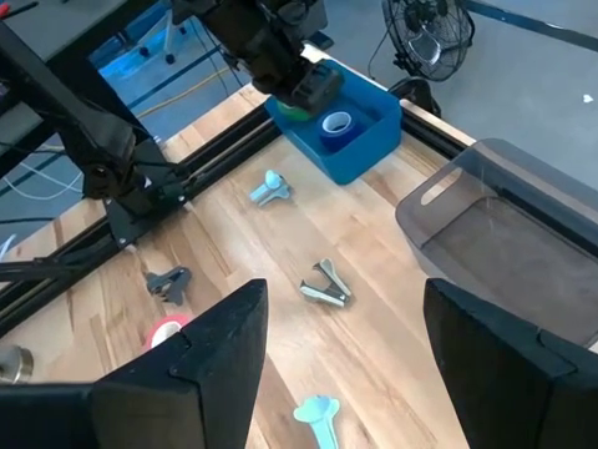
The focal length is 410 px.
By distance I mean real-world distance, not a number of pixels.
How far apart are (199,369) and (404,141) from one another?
0.538m

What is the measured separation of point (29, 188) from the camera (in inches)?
105.13

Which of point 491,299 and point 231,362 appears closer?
point 231,362

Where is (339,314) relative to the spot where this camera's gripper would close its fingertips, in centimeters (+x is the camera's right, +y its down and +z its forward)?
(3.0, 8.0, 33.5)

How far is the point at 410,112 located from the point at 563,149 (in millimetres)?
1198

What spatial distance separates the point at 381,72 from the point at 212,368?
2122 mm

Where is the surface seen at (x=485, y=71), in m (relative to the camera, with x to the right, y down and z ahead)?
(0.847, -0.693, 1.806)

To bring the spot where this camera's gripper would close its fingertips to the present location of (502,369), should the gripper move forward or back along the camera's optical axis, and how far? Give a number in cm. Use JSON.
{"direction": "back", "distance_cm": 4.0}

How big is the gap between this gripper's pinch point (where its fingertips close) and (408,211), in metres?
0.322

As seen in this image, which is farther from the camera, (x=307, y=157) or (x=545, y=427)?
(x=307, y=157)

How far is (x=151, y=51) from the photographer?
3.276 metres

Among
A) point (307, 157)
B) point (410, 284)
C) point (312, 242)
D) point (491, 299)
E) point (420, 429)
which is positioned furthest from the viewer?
point (307, 157)

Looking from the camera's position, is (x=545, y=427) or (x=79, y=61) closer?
(x=545, y=427)

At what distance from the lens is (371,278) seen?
0.455m

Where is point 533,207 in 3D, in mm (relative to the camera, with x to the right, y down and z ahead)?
(248, -18, 418)

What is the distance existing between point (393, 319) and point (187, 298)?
0.270 meters

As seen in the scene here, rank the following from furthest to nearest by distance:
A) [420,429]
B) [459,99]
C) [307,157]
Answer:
[459,99]
[307,157]
[420,429]

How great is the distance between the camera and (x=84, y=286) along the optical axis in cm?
62.1

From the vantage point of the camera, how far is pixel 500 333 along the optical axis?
0.072 metres

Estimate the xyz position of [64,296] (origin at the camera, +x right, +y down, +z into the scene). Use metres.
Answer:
(-0.355, 0.109, 0.624)

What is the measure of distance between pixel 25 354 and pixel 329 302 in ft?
1.429

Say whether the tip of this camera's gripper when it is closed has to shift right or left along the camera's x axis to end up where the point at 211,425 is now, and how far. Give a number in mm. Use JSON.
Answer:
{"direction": "left", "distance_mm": 29}

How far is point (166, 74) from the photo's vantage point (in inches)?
117.65

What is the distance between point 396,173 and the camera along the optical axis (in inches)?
20.78

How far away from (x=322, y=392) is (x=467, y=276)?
191mm

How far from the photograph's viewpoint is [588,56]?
163.9 centimetres

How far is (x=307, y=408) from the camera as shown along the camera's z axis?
1.220 feet
